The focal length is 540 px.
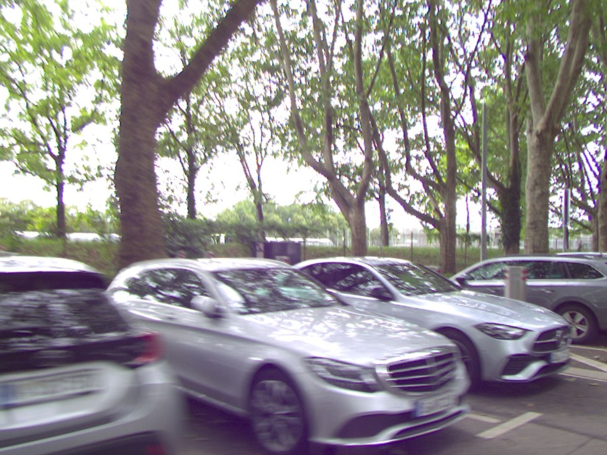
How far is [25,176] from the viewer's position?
2455 centimetres

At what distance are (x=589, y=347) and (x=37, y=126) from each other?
99.3 ft

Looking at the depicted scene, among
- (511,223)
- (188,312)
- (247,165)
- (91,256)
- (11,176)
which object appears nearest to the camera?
(91,256)

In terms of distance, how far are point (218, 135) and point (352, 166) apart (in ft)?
59.9

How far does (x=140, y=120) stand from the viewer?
7.90 meters

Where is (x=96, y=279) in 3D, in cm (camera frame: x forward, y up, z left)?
(329, -31, 130)

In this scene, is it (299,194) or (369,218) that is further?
(299,194)

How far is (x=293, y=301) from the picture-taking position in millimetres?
5132

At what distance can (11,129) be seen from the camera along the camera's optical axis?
23.7 meters

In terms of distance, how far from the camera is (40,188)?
2549cm

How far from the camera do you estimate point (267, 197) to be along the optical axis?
110ft

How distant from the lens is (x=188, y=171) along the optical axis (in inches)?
1083

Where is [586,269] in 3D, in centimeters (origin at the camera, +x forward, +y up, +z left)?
(808, -58, -398)

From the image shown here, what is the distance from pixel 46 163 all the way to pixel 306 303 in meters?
22.9

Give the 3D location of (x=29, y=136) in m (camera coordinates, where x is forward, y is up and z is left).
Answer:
(25.29, 4.24, 13.27)

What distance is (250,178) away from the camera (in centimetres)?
3477

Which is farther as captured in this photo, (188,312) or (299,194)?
(299,194)

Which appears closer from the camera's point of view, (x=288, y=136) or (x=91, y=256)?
(x=91, y=256)

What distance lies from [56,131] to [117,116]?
19.6 m

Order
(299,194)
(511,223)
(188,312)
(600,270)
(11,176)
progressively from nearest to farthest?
(188,312) < (600,270) < (11,176) < (511,223) < (299,194)

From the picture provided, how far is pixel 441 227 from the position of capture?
2813cm

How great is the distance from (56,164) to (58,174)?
3228 mm

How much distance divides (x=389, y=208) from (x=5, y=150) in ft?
109
